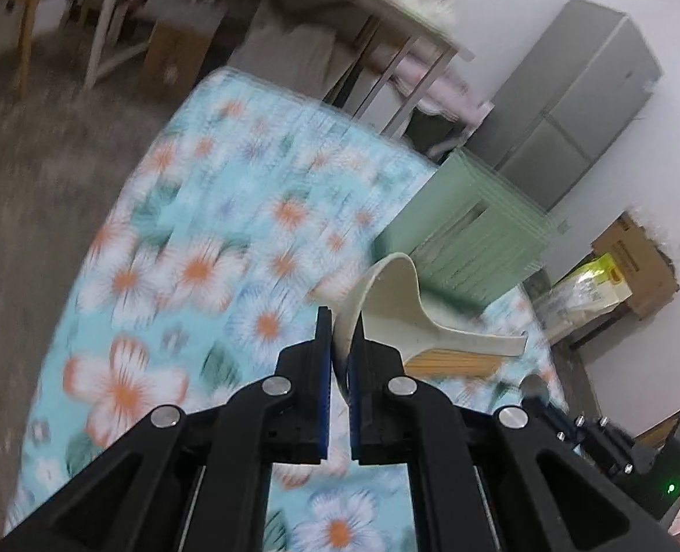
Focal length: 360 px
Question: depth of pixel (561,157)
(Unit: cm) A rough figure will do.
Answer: roughly 187 centimeters

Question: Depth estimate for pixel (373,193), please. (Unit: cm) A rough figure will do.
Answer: roughly 44 centimeters

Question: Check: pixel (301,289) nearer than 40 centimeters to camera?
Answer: yes

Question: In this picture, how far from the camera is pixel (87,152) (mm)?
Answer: roughly 808 millimeters

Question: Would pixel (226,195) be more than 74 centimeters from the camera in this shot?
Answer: no

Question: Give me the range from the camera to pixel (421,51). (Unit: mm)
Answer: roughly 1787 millimeters

